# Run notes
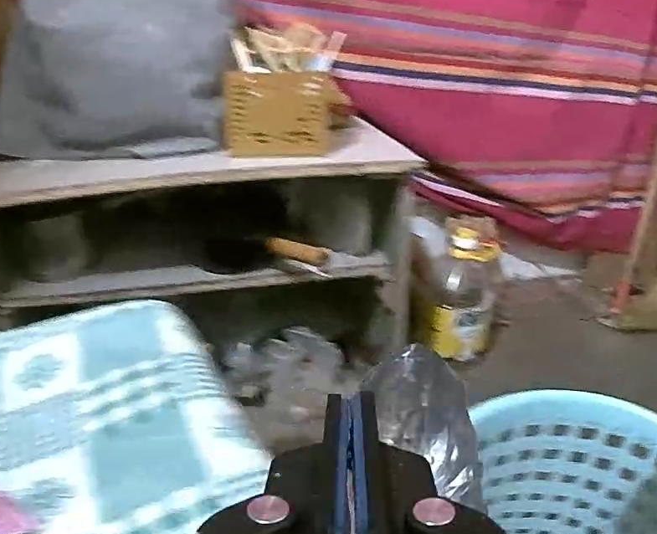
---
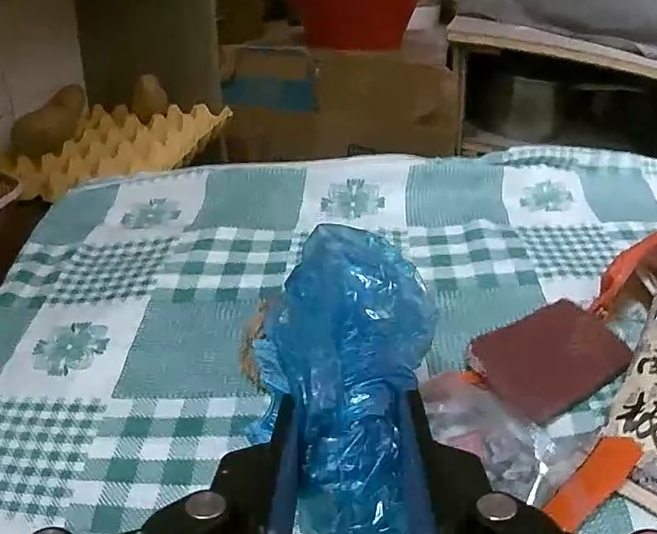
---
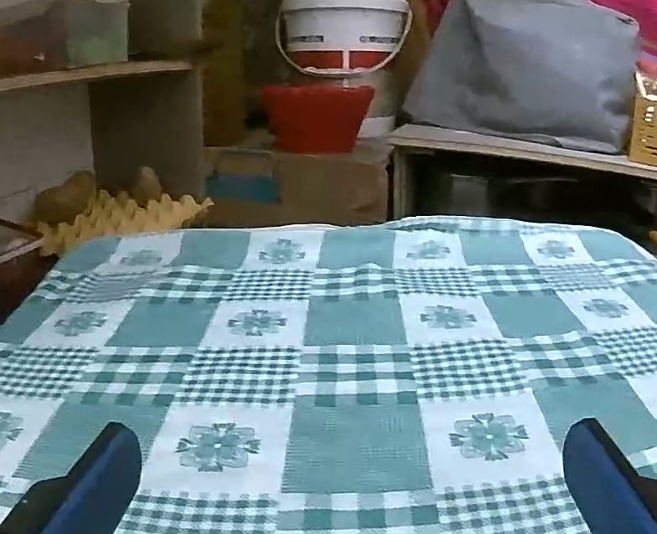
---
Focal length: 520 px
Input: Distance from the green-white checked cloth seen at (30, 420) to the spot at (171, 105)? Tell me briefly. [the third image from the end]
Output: Approximately 54.9 cm.
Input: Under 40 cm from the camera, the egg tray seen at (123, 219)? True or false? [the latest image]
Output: False.
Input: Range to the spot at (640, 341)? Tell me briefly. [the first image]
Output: Roughly 126.1 cm from the viewpoint.
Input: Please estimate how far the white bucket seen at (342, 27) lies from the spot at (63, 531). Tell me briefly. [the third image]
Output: 112.7 cm
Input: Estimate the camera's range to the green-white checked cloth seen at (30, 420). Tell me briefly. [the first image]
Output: About 34.7 cm from the camera.
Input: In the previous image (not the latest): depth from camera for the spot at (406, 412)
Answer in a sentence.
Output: That's 11.1 cm.
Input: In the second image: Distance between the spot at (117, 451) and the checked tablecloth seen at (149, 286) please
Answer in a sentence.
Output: That's roughly 12.5 cm.
